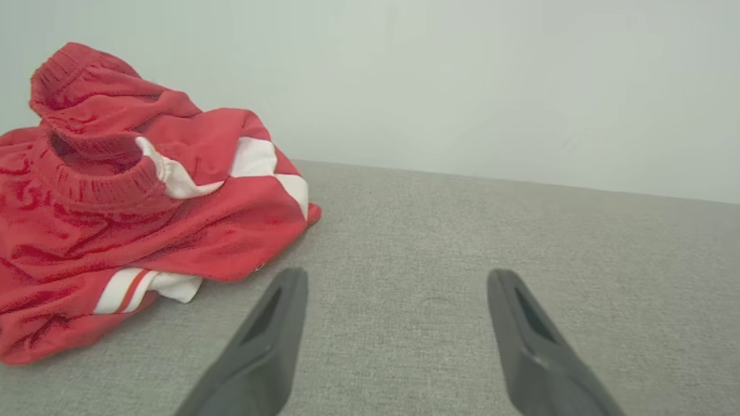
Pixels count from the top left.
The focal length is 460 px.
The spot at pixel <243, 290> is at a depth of 10.8 inches.
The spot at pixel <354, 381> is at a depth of 8.7 inches.
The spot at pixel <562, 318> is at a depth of 10.4 inches.
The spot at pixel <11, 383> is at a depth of 8.4 inches.
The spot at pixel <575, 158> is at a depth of 26.1 inches.
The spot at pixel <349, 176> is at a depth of 18.0 inches.
